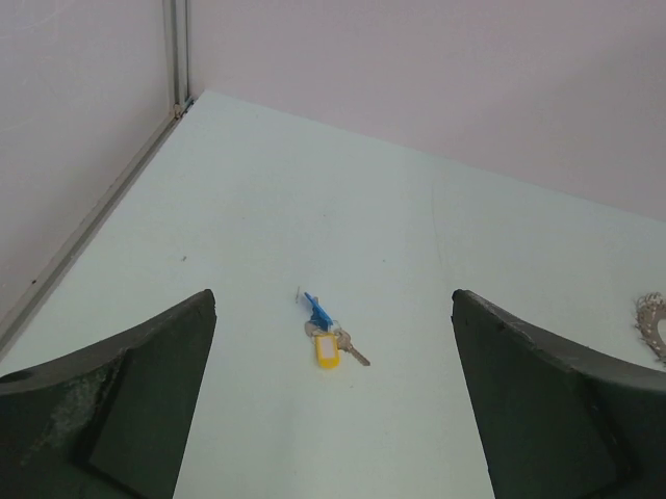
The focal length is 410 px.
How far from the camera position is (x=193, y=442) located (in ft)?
1.182

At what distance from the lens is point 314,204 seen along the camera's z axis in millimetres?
604

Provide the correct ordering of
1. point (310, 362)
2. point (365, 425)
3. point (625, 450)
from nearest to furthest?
point (625, 450) < point (365, 425) < point (310, 362)

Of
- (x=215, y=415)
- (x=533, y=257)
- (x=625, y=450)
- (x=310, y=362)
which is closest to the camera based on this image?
(x=625, y=450)

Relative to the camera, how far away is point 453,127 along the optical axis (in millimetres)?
718

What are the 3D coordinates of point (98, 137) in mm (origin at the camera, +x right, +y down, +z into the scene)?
(-310, -150, 524)

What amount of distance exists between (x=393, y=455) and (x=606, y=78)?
2.093ft

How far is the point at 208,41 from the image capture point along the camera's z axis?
0.664 m

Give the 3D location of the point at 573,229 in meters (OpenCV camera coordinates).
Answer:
(0.420, -0.042, 0.713)

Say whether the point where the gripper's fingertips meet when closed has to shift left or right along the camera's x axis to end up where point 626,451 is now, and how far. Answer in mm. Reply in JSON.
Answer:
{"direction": "right", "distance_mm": 46}

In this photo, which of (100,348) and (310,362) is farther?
(310,362)

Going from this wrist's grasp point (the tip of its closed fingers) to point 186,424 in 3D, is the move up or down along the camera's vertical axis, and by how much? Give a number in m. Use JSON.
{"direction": "down", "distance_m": 0.034}

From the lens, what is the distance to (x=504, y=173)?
770 millimetres

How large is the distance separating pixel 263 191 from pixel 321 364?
0.279 metres

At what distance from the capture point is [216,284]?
0.475m

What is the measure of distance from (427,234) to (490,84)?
27.3 centimetres

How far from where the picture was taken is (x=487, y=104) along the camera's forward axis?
2.229ft

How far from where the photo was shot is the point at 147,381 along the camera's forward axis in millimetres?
96

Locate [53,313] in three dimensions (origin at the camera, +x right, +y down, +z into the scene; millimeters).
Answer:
(-286, 61, 406)

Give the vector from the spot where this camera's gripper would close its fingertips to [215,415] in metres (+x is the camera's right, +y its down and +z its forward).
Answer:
(-0.112, 0.135, 0.230)

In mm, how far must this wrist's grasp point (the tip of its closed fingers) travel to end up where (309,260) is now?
384

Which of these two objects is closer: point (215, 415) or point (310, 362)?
point (215, 415)

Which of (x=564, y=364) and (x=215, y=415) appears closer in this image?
(x=564, y=364)

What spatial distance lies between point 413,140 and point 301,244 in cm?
33.8

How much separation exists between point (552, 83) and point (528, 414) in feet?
2.291

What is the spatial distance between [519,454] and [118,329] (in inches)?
16.31

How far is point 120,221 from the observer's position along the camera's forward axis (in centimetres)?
50.1
